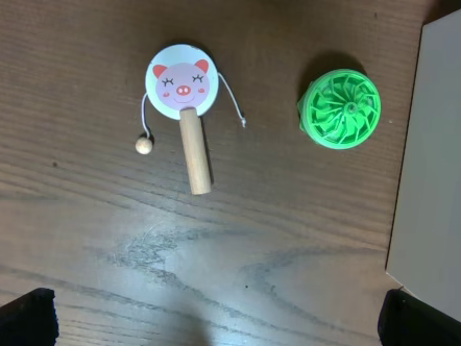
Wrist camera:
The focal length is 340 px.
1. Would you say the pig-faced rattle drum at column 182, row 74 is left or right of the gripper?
left
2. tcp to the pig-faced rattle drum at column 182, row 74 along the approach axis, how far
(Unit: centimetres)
16.8
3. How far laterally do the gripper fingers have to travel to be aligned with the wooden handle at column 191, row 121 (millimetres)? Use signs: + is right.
-14
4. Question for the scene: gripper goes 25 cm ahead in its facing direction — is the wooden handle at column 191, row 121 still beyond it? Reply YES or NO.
NO
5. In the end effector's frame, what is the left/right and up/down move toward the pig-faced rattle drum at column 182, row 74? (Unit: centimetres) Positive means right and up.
[-2.1, 4.0]
